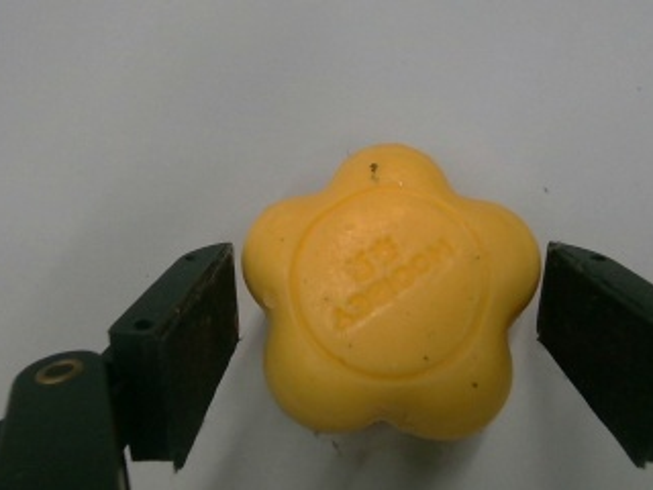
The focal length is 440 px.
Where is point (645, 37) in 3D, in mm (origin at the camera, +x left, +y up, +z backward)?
(-98, 64, -132)

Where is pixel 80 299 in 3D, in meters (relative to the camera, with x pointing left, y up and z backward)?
(0.071, -0.016, -0.131)

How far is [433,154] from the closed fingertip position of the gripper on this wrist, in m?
0.042

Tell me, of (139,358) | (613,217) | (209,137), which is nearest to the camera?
(139,358)

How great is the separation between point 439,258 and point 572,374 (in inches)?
1.34

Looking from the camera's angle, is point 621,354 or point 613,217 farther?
point 613,217

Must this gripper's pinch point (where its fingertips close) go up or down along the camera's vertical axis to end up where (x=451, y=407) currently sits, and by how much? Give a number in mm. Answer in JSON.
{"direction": "down", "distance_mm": 23}

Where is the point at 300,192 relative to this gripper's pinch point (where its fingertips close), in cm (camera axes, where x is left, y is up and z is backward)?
(2.1, 2.3, -1.8)

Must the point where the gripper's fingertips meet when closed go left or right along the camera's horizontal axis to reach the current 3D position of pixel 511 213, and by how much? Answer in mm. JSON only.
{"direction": "right", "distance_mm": 23}

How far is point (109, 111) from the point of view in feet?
0.485

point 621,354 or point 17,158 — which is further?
point 17,158

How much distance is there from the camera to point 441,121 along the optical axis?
132 mm

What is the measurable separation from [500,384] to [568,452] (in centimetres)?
4.1

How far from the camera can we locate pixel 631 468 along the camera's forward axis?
0.335 ft

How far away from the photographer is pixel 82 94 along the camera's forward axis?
0.495ft

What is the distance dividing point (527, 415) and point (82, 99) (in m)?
0.166

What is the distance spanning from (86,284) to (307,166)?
7.3cm

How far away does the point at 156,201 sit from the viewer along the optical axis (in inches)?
5.37

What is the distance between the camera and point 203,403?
0.078 meters

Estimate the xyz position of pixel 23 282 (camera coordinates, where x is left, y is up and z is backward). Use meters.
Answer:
(0.090, -0.011, -0.134)

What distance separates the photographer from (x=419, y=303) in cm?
8.5

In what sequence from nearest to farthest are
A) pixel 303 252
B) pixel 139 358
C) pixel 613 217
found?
pixel 139 358, pixel 303 252, pixel 613 217

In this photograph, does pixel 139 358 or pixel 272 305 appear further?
pixel 272 305

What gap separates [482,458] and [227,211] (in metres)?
0.095

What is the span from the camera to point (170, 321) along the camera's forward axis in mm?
69

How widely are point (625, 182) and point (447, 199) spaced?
0.215ft

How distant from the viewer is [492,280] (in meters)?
0.086
